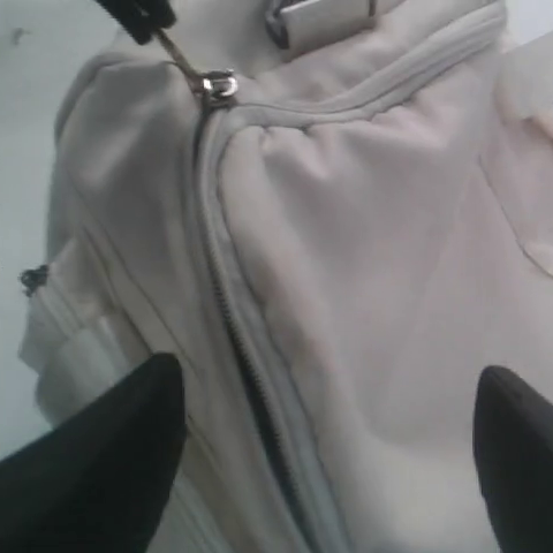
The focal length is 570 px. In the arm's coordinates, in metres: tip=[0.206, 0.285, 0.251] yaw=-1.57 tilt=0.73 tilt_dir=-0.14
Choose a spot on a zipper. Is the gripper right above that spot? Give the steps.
Zipper: pixel (244, 369)
Spot straight below the gripper: (305, 422)
Gap right in the picture ≈ -0.019 m
Gap up in the picture ≈ 0.015 m
Picture right, in the arm's axes = (cos(yaw), sin(yaw)) = (cos(-1.57), sin(-1.57)) = (0.001, -1.000)
Picture up, in the arm's axes = (-sin(yaw), cos(yaw)) = (1.000, 0.001)
Move = gap right × picture right + gap up × picture up = -0.019 × (0.001, -1.000) + 0.015 × (1.000, 0.001) = (0.015, 0.019) m
Target = tip + move = (0.206, 0.285) + (0.015, 0.019) = (0.221, 0.304) m
Distance to move = √(0.015² + 0.019²) = 0.024 m
Lined up (within 0.02 m)? 0.024 ≥ 0.02, so no
